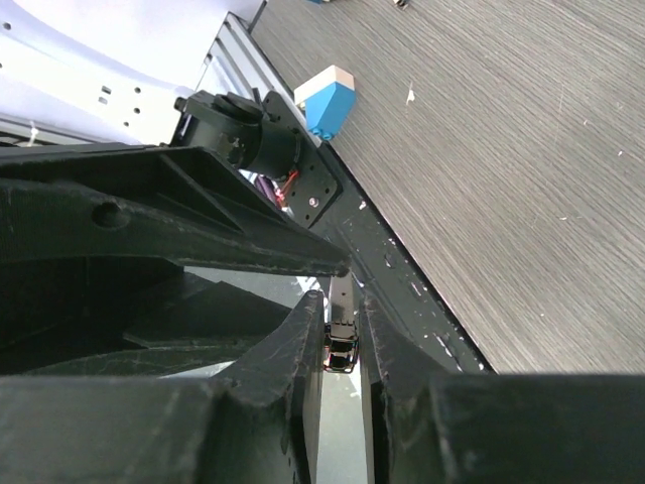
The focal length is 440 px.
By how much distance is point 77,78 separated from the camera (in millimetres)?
411

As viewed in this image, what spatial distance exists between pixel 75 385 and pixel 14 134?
0.78m

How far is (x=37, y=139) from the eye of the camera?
0.68 meters

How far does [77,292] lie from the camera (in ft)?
0.51

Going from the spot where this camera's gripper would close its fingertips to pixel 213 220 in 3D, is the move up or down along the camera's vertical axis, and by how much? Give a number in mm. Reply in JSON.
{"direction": "up", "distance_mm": 27}

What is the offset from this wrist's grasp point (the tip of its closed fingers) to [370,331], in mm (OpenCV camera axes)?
(5, 1, -46)

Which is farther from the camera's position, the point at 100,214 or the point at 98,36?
the point at 98,36

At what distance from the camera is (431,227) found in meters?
0.39

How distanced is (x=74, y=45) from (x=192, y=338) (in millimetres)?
380

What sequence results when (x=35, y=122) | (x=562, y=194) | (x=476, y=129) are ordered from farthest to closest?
(x=35, y=122) → (x=476, y=129) → (x=562, y=194)

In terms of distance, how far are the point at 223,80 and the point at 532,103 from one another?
1.600 feet

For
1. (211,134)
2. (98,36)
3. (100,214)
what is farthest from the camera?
(98,36)

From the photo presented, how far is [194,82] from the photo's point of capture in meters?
0.74

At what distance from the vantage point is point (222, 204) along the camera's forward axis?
16.6 centimetres

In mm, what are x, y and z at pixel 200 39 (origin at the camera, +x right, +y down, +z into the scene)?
(-191, -317, 699)

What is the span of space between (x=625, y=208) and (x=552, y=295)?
77 mm

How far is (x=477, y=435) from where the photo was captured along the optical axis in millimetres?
31

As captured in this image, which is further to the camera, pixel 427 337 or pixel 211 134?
pixel 211 134

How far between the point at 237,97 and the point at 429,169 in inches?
8.05

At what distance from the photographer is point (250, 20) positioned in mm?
666

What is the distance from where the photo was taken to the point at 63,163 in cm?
13.1

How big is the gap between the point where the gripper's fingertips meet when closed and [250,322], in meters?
0.04

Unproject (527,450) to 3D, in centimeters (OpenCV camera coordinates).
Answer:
(1.5, 1.5, 3.0)

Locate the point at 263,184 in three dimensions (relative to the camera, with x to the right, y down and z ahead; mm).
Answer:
(-72, -72, 553)

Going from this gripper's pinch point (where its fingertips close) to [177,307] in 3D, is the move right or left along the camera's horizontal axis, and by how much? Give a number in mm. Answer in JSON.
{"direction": "left", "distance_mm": 62}

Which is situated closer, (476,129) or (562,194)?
(562,194)

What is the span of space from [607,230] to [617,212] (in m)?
0.01
